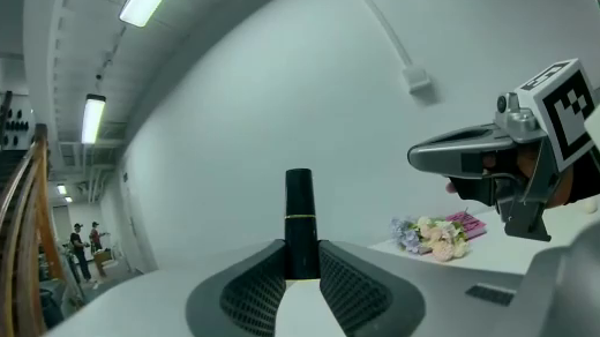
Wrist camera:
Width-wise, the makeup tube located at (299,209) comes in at 0.8 inches.
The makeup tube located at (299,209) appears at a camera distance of 4.4 inches.
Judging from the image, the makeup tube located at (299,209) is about 2.9 inches long.
